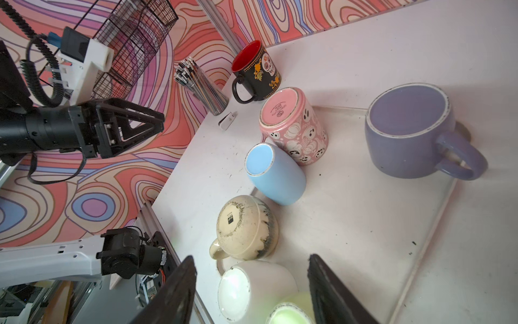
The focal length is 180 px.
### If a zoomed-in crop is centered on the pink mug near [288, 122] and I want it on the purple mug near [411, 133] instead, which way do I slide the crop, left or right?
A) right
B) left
A

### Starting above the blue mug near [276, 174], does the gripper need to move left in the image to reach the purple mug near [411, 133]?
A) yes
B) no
B

